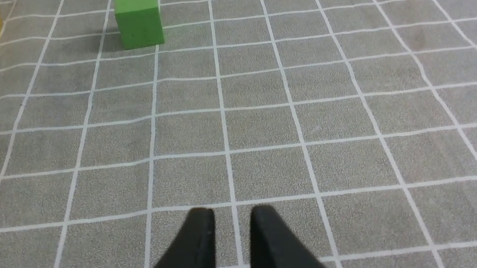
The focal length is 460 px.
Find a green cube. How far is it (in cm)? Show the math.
Location: (137, 3)
Opposite edges: (116, 22), (159, 15)
Size in the image = sqrt((159 - 116)^2 + (22 - 15)^2) = 44 px
Physical size ≈ 3.5 cm
Distance = focal length * physical size / size in the image = 460 * 3.5 / 44 = 36.6 cm
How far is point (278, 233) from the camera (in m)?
0.10
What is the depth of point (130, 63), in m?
0.39
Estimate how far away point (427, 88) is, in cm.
33.0
